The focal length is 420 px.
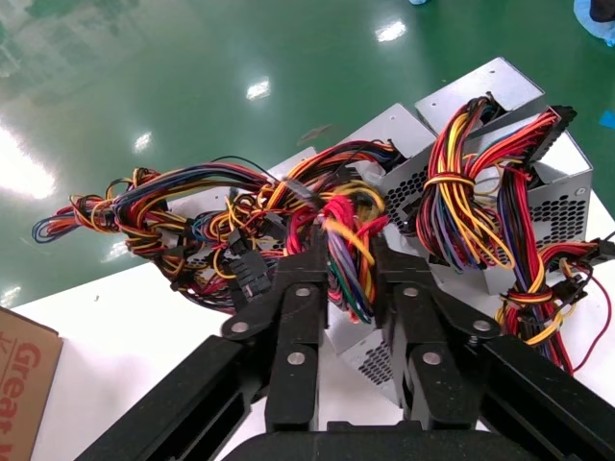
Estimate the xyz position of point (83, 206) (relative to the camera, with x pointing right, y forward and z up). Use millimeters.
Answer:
(-220, 415, 23)

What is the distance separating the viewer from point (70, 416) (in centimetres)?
54.1

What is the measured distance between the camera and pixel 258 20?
214.2 cm

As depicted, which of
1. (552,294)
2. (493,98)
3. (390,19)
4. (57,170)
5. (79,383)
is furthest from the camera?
(57,170)

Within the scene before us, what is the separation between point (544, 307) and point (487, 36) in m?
1.484

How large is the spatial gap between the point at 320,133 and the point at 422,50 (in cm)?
50.7

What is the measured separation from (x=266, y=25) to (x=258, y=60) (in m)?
0.269

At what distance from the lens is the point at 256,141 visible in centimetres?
167.0

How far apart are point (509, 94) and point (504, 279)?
0.161 metres

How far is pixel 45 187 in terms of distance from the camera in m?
2.067

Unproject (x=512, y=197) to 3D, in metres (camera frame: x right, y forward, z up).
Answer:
(0.136, 0.274, 0.022)

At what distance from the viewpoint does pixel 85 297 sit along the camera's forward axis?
656mm

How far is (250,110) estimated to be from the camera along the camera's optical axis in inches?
70.24

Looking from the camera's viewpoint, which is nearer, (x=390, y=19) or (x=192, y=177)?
(x=192, y=177)

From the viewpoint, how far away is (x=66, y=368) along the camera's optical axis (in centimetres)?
58.8

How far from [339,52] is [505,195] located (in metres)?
1.652

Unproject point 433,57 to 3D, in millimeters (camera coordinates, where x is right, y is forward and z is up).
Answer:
(469, 1540, 643)

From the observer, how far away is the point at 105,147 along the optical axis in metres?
2.054

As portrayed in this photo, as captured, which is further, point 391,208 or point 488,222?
point 391,208

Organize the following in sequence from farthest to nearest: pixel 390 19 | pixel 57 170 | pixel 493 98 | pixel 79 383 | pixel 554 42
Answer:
1. pixel 57 170
2. pixel 390 19
3. pixel 554 42
4. pixel 79 383
5. pixel 493 98

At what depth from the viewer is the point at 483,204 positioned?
0.300 m

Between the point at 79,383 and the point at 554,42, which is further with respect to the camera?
the point at 554,42

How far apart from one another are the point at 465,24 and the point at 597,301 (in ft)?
4.943
